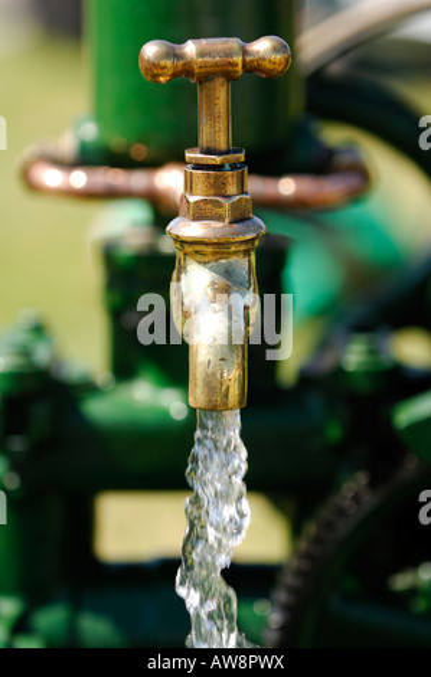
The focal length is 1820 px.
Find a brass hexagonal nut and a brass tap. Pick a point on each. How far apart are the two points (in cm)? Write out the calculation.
Brass hexagonal nut: at (216, 208), depth: about 65.2 cm
Brass tap: at (215, 215), depth: about 65.3 cm
Offset across the image: about 0.3 cm
Depth offset = 65.3 - 65.2 = 0.1 cm
Straight-line distance = sqrt(offset across the image^2 + depth offset^2) = sqrt(0.3^2 + 0.1^2) = 0.3 cm
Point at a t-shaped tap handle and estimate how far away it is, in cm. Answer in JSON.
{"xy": [214, 77], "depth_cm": 65.2}
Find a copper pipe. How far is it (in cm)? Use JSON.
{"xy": [170, 185], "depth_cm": 86.0}
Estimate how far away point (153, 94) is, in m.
0.88
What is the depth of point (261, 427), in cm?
91.8
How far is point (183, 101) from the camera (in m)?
0.87
